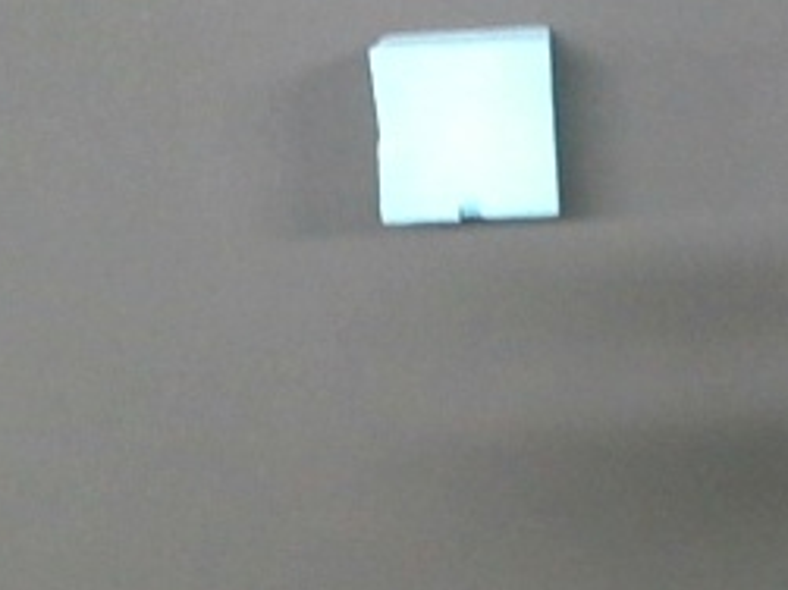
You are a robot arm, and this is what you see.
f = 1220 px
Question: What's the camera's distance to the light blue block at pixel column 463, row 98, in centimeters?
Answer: 40.0cm.

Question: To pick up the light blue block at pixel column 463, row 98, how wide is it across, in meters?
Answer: 0.057m.

